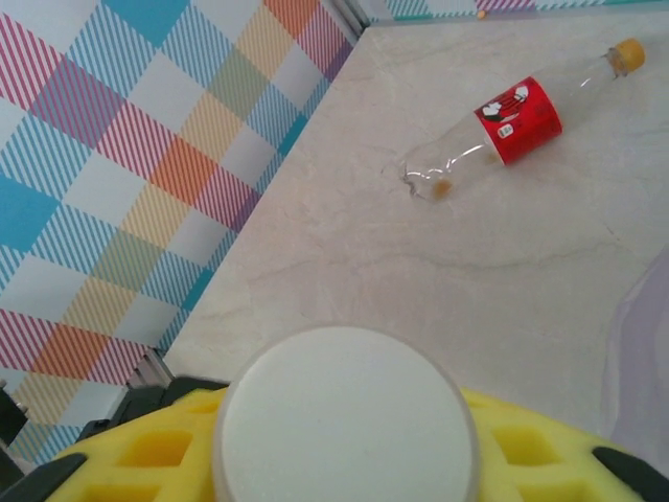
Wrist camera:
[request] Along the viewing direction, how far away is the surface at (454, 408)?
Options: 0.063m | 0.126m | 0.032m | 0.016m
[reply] 0.063m
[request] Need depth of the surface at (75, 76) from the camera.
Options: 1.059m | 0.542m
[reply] 0.542m
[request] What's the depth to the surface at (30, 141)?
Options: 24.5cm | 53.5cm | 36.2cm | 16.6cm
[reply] 53.5cm
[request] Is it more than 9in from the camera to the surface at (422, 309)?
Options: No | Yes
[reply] Yes
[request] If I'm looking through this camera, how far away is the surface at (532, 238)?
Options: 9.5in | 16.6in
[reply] 16.6in
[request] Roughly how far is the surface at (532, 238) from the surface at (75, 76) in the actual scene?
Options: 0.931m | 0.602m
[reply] 0.602m
